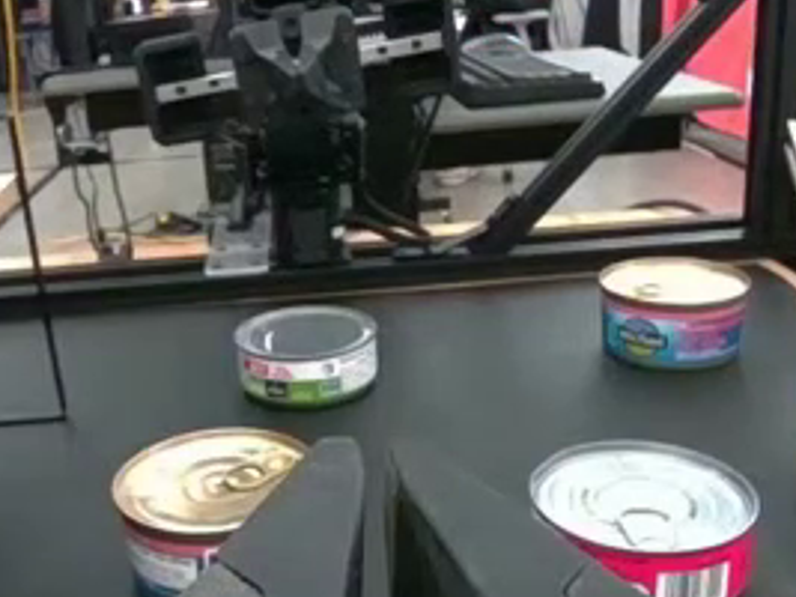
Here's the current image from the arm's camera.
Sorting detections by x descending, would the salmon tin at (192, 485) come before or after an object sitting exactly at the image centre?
After.
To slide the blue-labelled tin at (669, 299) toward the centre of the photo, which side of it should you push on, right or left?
Right.
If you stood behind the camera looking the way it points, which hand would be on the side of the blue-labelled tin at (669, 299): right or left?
Right.
